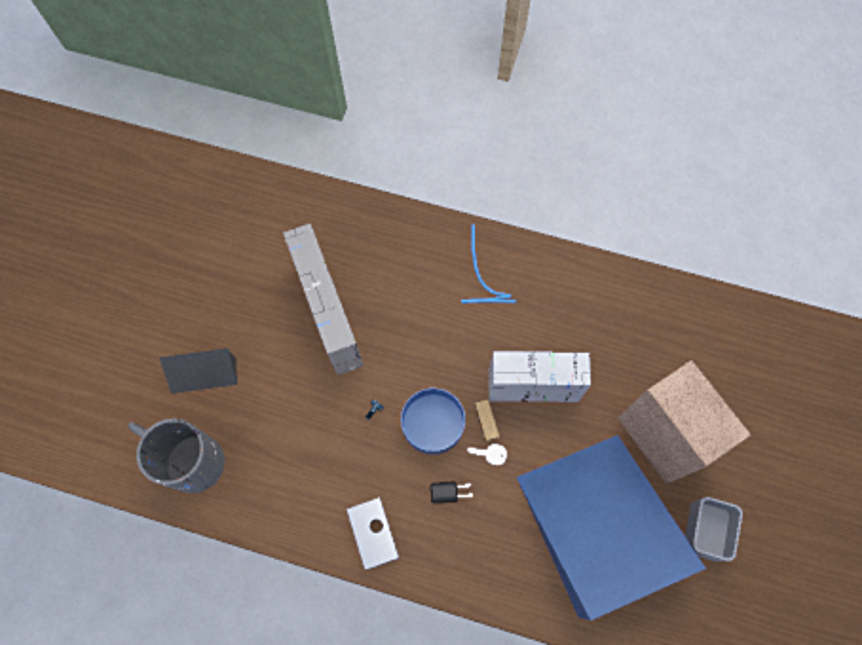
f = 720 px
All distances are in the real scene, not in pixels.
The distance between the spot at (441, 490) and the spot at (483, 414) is 11.7 cm.
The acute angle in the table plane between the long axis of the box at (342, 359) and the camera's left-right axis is 69 degrees.
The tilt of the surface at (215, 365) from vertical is 43 degrees.
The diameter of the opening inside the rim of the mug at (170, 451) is 7.4 cm.
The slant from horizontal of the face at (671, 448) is 90 degrees.
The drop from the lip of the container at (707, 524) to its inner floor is 3.6 cm.
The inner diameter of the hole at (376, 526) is 1.8 cm.
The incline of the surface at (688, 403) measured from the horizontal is 0 degrees.
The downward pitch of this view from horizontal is 70 degrees.
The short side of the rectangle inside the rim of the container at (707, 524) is 4.8 cm.
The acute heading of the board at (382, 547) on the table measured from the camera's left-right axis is 71 degrees.
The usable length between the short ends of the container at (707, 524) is 6.6 cm.
